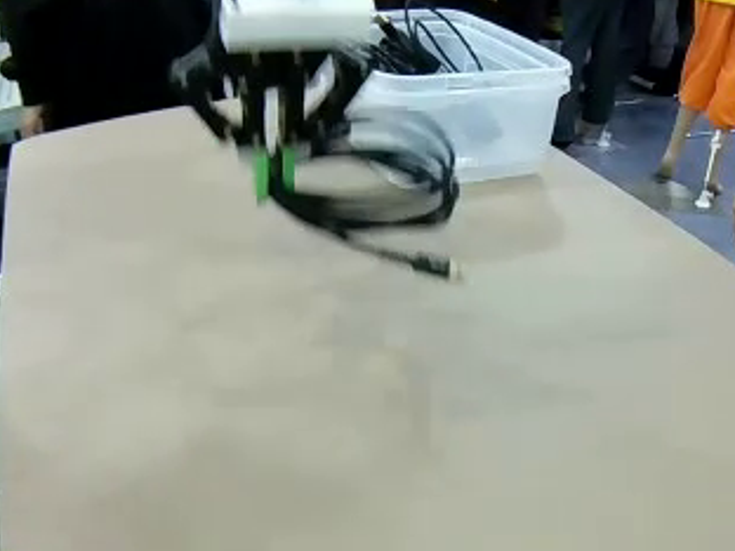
Of the point at (693, 154) and the point at (29, 474), the camera is farther from the point at (693, 154).
The camera's distance to the bare tan tabletop at (507, 432) comes out to 50 cm.
Looking through the camera, the point at (455, 27) is about 102 cm away.
Between the point at (319, 93) and the point at (592, 38), the one lying at greater depth is the point at (592, 38).
Seen from the camera, the point at (356, 490) lies at a depth of 46 cm.
In the real scene, the bare tan tabletop at (507, 432) and the point at (29, 474) are separated by 29 cm, point to point.
